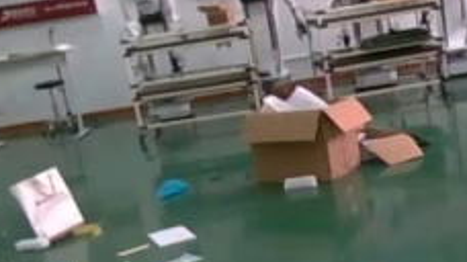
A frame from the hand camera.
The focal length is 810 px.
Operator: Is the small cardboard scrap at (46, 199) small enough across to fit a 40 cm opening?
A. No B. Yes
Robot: B
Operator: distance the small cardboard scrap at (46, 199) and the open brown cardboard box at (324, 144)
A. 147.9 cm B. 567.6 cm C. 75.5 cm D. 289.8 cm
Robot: A
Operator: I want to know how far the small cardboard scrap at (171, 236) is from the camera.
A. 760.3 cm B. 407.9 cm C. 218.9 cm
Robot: B
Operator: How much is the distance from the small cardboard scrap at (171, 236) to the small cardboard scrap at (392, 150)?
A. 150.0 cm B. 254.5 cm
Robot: A
